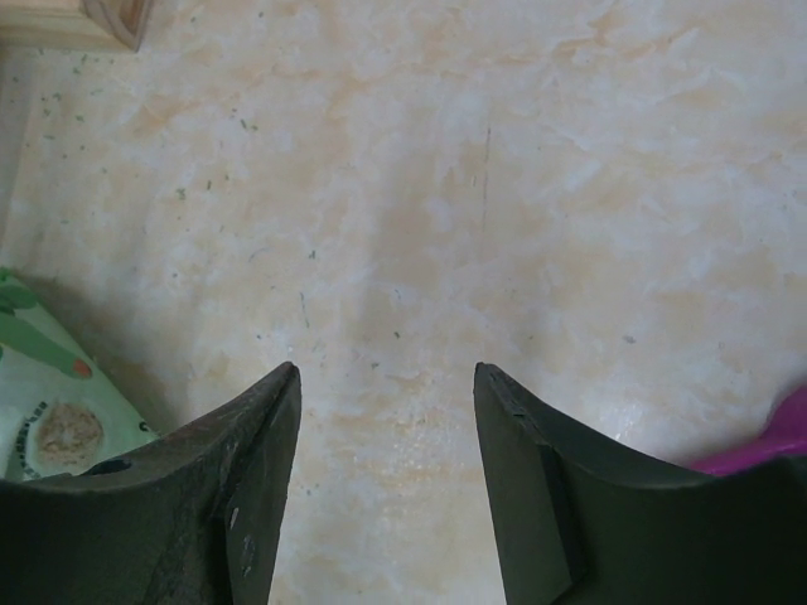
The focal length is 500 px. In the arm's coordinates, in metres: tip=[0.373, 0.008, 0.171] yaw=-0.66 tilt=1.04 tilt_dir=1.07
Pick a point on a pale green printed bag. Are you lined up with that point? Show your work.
Pale green printed bag: pixel (66, 421)
Going straight down, the gripper lands at: (464, 376)
Offset right in the picture ≈ -0.219 m
Offset up in the picture ≈ -0.027 m
Picture right, in the arm's axes = (cos(yaw), sin(yaw)) = (cos(-0.66), sin(-0.66)) = (0.790, -0.613)
Picture up, in the arm's axes = (-sin(yaw), cos(yaw)) = (0.613, 0.790)
Move = offset right · picture right + offset up · picture up = -0.219 · (0.790, -0.613) + (-0.027) · (0.613, 0.790) = (-0.190, 0.113) m
Target = tip + move = (0.373, 0.008) + (-0.190, 0.113) = (0.183, 0.121) m
Length of the move = √((-0.190)² + 0.113²) = 0.221 m
Lined up (within 0.02 m)? 0.221 ≥ 0.02, so no
